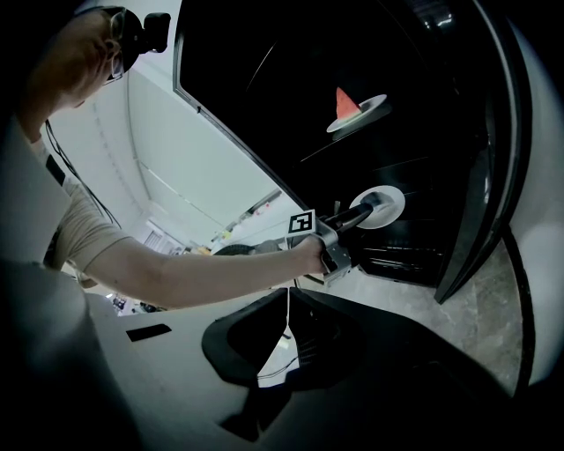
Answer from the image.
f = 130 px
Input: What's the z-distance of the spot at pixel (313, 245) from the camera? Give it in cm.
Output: 25.0cm.
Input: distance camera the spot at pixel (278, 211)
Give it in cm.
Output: 116.8cm.
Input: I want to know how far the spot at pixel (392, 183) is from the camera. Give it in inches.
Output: 16.3in.
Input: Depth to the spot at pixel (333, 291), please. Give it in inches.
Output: 28.3in.
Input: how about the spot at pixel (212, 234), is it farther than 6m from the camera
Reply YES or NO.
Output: NO.
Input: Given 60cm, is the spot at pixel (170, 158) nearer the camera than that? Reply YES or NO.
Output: NO.
